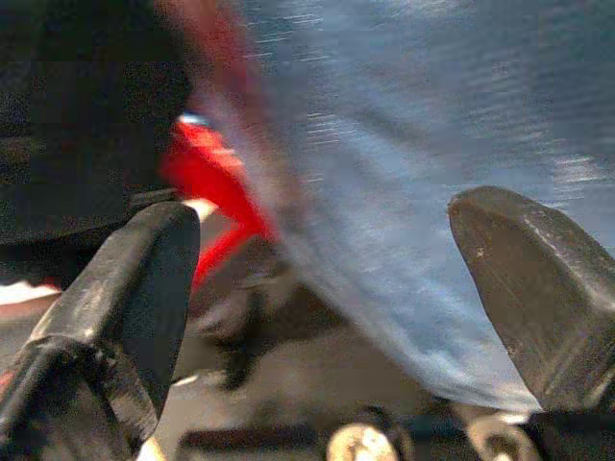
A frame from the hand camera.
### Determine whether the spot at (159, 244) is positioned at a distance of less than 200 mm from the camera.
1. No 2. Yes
2.

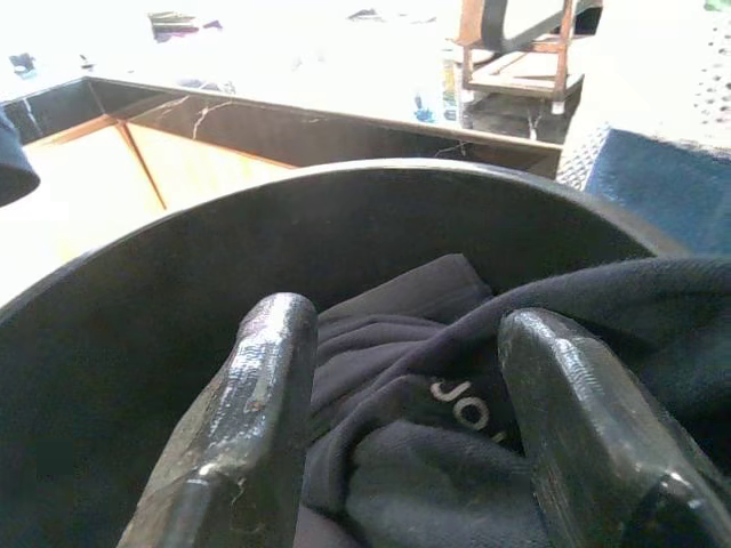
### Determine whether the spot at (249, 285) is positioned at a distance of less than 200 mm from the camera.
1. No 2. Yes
1.

